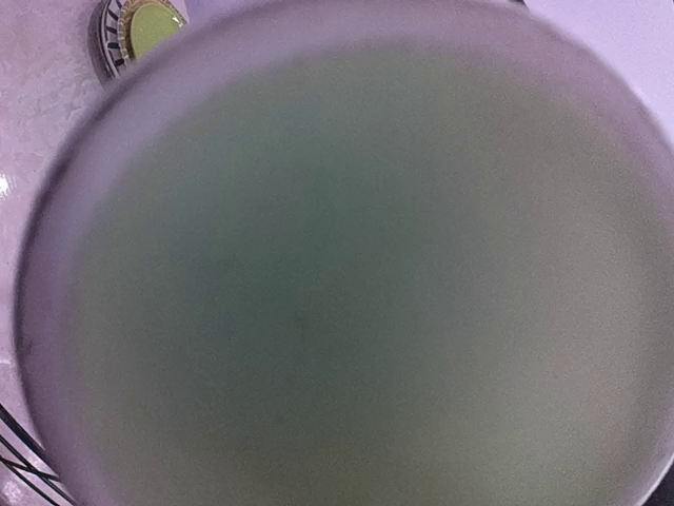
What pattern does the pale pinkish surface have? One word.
Mottled
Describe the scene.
A large, blurry round object with a grey-green middle and a pale purplish rim fills most of the view. Behind it is a pale pinkish surface, with part of a dark-striped round item with a green centre at the top left. Some thin dark wires or rods show at the lower left.
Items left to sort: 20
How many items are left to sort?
There are 20 items left to sort.
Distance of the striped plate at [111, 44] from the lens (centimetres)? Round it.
31
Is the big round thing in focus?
No, it's very blurry.
